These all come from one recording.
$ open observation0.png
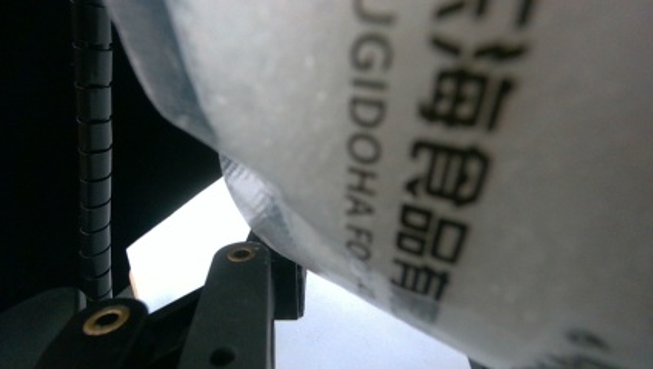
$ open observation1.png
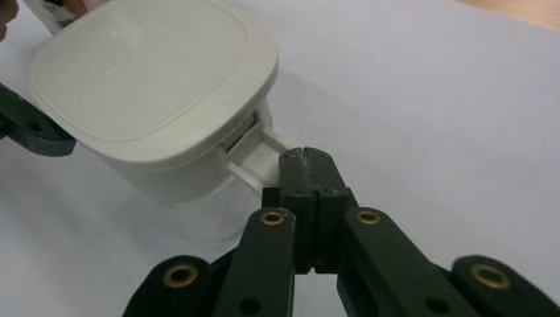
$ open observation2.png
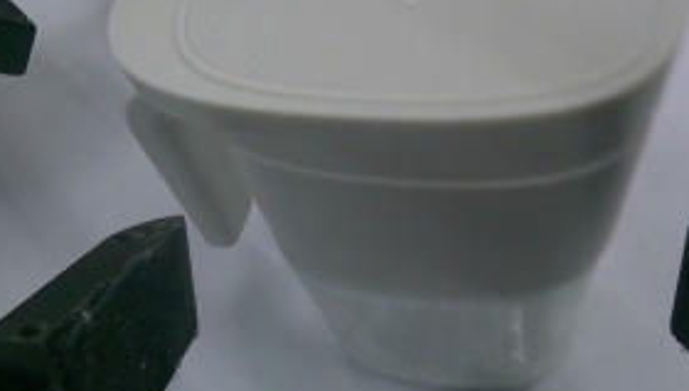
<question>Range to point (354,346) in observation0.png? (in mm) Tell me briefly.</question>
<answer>Somewhere near 219 millimetres.</answer>
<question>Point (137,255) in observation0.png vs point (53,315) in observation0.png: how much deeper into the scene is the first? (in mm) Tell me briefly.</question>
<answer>Estimated 141 millimetres.</answer>
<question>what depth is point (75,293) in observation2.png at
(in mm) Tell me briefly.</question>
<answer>Somewhere near 69 millimetres.</answer>
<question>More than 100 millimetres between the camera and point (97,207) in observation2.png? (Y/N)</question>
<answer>Y</answer>
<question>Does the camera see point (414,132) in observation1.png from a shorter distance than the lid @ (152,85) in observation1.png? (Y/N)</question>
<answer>N</answer>
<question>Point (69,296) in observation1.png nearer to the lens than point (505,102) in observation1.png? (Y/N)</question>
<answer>Y</answer>
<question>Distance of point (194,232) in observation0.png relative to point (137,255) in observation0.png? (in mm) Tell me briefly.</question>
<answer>Around 80 millimetres.</answer>
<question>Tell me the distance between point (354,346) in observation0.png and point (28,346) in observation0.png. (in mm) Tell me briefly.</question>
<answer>roughly 223 millimetres</answer>
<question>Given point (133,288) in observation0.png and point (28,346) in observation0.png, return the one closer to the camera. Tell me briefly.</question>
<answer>Point (28,346) in observation0.png.</answer>
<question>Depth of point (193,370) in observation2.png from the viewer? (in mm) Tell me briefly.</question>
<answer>I'd say 174 millimetres.</answer>
